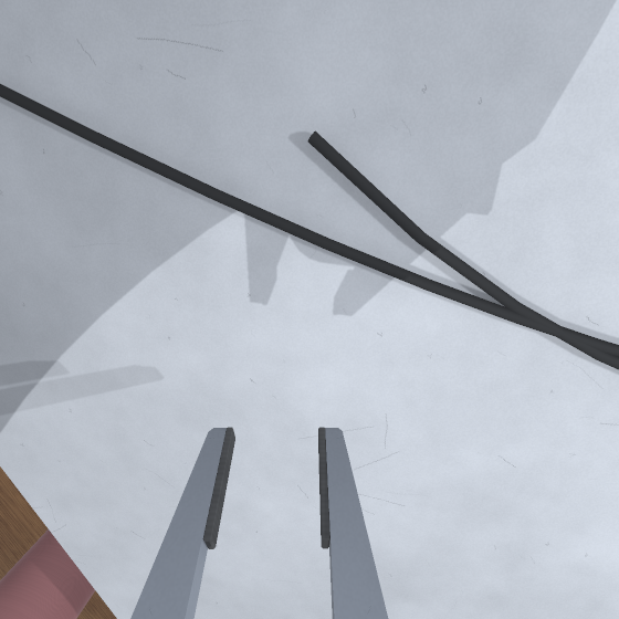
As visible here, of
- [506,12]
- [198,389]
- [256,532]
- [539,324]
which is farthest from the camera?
[256,532]

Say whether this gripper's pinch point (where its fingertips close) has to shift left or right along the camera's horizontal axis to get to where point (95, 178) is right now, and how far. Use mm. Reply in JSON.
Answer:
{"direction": "left", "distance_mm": 74}

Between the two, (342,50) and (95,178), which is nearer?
(342,50)

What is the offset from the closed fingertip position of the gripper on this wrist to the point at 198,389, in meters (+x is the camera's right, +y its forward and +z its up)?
(-0.042, 0.050, 0.002)

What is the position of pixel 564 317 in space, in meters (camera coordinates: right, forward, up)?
(0.096, 0.125, -0.003)

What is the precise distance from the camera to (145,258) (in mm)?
140

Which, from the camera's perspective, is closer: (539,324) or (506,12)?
(506,12)

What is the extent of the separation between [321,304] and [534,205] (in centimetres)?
8.3

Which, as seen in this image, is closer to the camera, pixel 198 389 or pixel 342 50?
pixel 342 50

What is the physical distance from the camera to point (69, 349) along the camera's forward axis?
0.160 m

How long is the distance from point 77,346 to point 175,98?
0.119 m

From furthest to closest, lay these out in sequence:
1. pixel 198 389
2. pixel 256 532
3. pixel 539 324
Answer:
pixel 256 532 → pixel 198 389 → pixel 539 324

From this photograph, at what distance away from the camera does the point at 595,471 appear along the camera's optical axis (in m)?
0.143

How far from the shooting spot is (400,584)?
180mm

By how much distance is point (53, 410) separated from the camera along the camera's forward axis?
0.173 m

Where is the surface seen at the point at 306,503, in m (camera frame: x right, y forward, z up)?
(-0.001, 0.170, -0.100)

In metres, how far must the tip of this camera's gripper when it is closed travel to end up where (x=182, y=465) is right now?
0.097

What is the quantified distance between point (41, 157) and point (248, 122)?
0.283 ft

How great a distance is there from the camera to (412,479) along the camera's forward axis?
0.515 feet

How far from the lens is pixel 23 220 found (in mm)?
142

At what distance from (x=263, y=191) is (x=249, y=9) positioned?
2.20 inches

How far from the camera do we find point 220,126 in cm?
12.0

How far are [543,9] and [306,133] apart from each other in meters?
0.077

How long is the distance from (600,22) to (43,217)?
0.679ft

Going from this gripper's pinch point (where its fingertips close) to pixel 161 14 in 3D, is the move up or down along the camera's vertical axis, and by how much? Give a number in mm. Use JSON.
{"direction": "up", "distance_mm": 138}

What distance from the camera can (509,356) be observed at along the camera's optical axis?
0.434 ft

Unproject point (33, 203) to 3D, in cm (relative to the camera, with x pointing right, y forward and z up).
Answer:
(-11.5, 13.9, 4.4)
